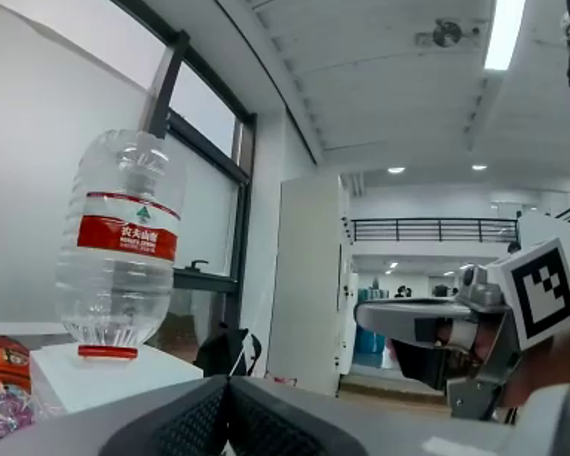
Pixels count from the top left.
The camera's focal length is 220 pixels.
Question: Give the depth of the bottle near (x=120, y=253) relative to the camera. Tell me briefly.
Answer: The distance from the camera to the bottle near (x=120, y=253) is 11.6 inches.

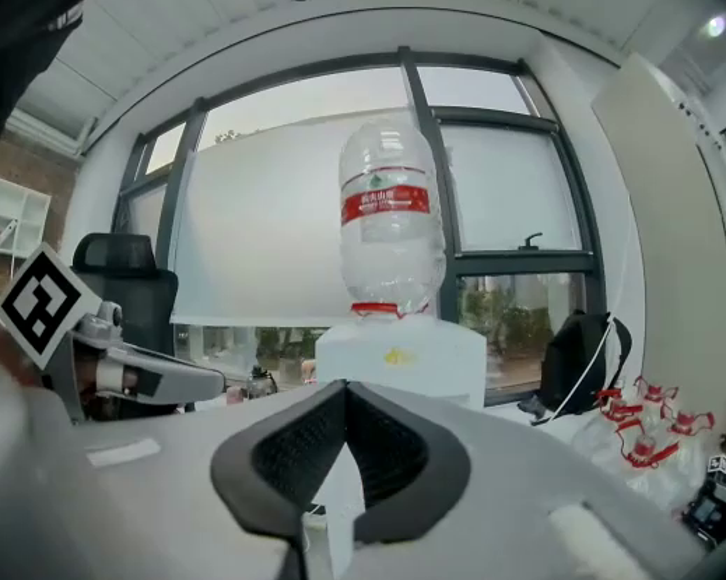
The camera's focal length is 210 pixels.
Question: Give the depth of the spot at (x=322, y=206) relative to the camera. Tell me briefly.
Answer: The distance from the camera to the spot at (x=322, y=206) is 39.1 inches.

